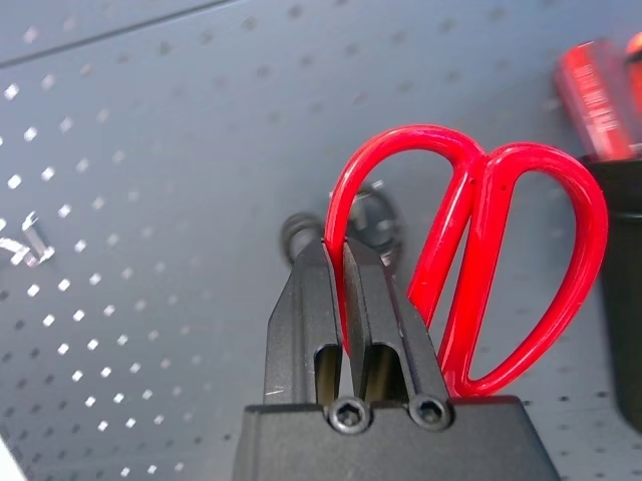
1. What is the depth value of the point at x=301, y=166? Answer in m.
Approx. 0.243 m
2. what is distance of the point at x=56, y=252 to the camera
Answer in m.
Approx. 0.279 m
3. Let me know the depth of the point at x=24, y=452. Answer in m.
Approx. 0.321 m
